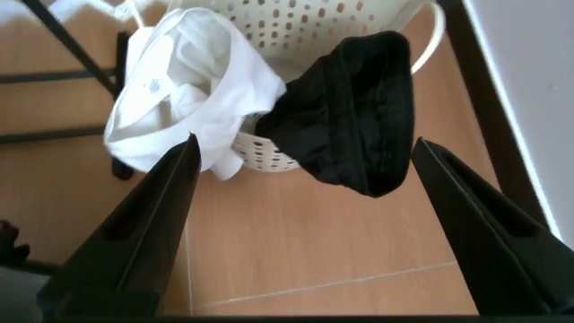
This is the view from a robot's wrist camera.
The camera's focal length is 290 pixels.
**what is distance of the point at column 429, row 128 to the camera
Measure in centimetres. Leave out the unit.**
83.0

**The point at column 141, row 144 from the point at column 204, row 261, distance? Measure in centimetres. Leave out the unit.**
38.4

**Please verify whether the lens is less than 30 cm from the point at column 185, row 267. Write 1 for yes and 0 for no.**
0

